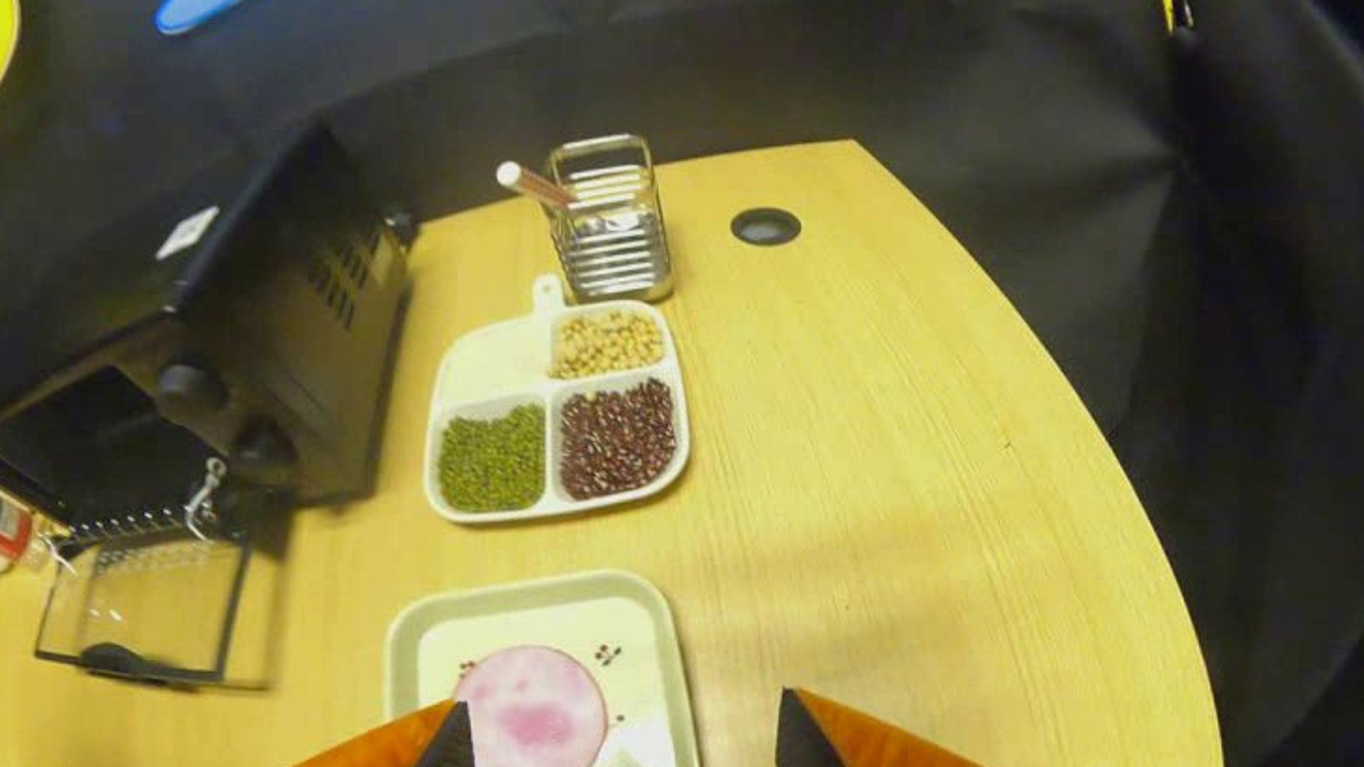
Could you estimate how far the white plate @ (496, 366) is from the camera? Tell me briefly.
The camera is 37.2cm from the white plate @ (496, 366).
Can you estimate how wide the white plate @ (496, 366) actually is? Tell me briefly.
15.4cm, roughly.
